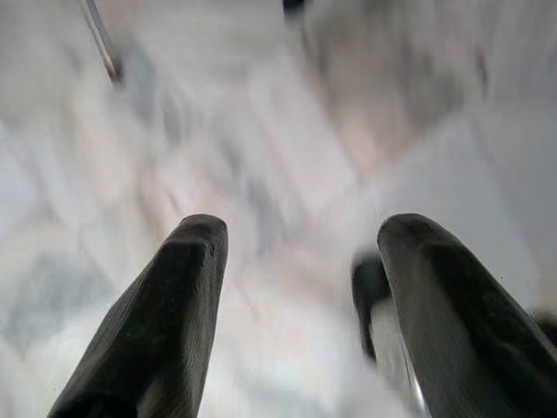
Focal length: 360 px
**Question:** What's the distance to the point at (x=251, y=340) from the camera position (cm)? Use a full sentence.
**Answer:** The distance from the camera to the point at (x=251, y=340) is 65.8 centimeters.

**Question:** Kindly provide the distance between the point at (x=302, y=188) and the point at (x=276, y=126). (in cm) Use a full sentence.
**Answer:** Taking depth into account, the point at (x=302, y=188) and the point at (x=276, y=126) are 13.2 centimeters apart.

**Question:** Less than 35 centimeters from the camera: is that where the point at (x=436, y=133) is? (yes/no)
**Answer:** no

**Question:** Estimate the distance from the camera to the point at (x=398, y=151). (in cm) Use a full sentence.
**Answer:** From the viewpoint of this photo, the point at (x=398, y=151) is 64.8 centimeters away.

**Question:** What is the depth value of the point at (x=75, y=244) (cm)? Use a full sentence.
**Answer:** The point at (x=75, y=244) is at a depth of 72.0 centimeters.

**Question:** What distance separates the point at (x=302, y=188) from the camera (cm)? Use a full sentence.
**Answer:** The distance between the lens and the point at (x=302, y=188) is 66.6 centimeters.

